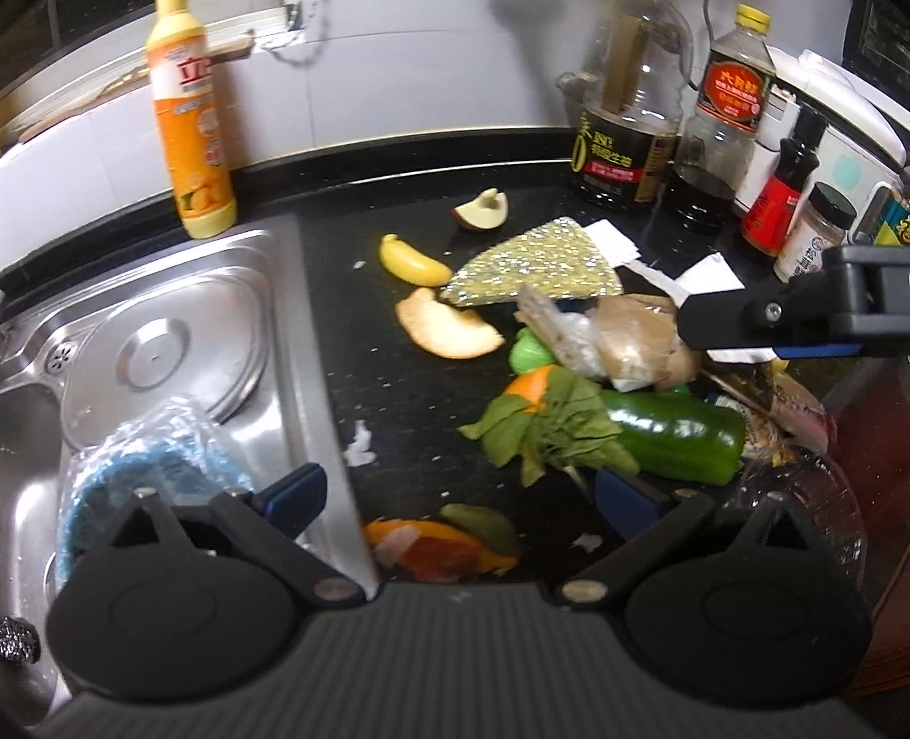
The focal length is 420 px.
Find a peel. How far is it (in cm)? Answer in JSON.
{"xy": [447, 333], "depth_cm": 25.9}
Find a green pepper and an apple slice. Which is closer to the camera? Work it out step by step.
Green pepper: at (671, 435), depth ≈ 19.3 cm
Apple slice: at (481, 211), depth ≈ 34.2 cm
Compare the depths: 19.3 < 34.2
Closer to the camera: green pepper
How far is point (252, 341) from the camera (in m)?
0.280
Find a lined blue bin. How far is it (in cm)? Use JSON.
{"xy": [143, 461], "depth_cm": 20.5}
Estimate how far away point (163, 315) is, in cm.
29.3
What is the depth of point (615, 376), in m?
0.203
